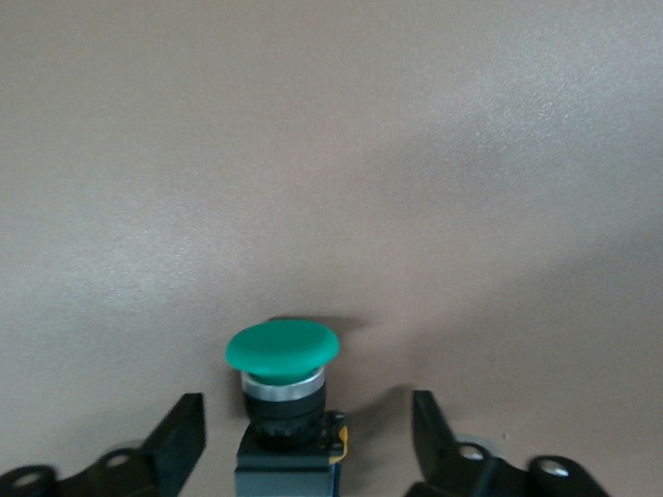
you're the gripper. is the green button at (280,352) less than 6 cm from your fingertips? yep
